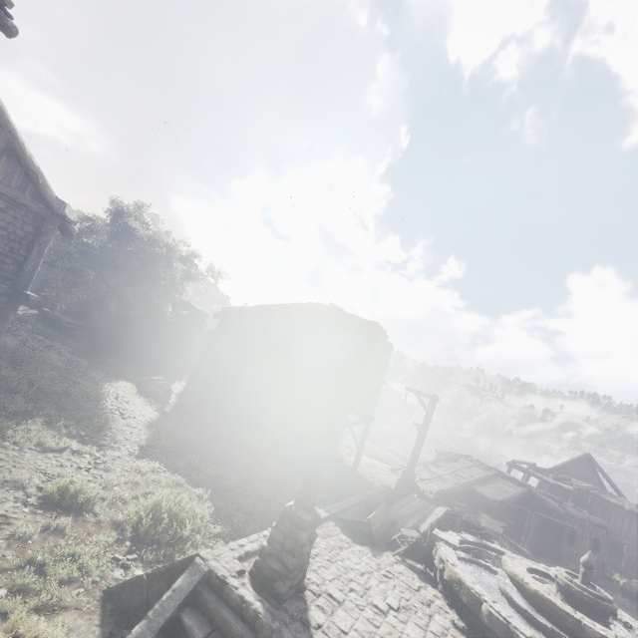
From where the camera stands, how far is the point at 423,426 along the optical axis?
14305 mm

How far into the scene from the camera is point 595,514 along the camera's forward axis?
1100 inches

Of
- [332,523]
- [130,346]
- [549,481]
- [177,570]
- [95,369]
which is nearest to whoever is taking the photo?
[177,570]

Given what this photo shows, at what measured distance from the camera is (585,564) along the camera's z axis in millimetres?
7324

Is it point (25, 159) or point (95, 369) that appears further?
point (95, 369)

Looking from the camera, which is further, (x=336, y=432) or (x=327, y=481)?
(x=327, y=481)

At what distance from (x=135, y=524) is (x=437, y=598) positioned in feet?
23.5

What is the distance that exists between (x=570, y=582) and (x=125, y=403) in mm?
17215

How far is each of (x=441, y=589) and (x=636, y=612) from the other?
767 inches

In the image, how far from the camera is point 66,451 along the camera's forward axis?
980 cm

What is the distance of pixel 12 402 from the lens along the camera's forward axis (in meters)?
10.8

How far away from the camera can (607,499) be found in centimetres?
2761

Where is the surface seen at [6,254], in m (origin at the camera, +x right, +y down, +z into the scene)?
(-10.02, -2.06, 10.23)

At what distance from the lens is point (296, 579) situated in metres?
5.28

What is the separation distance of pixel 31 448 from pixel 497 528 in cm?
2313

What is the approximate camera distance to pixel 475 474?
24.7 metres

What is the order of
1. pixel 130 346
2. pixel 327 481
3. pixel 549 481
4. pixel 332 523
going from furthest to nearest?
pixel 549 481
pixel 130 346
pixel 327 481
pixel 332 523

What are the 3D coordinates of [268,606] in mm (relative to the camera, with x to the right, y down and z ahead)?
(-737, 4208, 4668)

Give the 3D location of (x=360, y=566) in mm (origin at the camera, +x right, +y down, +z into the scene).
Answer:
(913, 5466, 7039)

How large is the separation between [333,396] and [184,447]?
10.4m

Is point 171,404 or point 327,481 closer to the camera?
point 327,481

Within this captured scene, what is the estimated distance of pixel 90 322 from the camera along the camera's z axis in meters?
28.6

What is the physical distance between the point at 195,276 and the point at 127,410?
1418 centimetres
